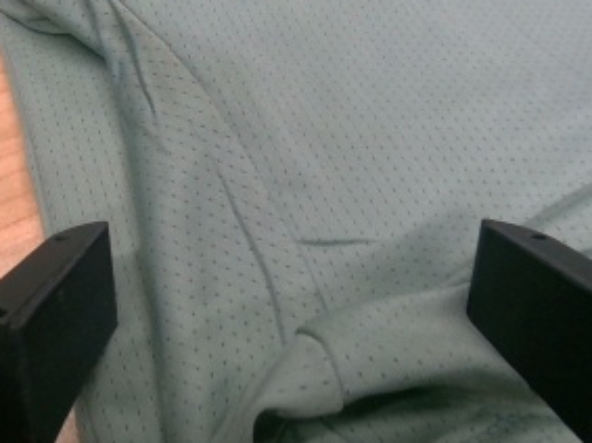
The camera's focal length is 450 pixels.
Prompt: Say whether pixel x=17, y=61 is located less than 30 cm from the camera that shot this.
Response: Yes

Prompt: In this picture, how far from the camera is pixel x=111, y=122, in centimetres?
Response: 10.0 cm

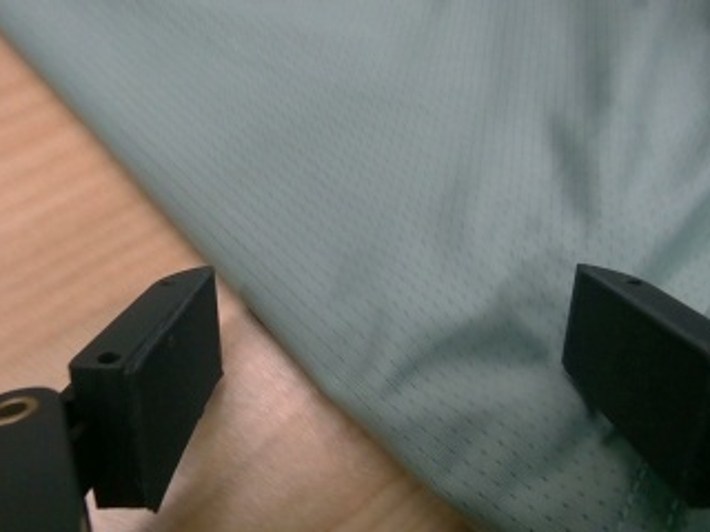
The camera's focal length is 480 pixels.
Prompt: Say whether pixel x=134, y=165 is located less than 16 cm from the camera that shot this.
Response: Yes

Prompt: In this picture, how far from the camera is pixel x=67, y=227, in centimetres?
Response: 11.4 cm

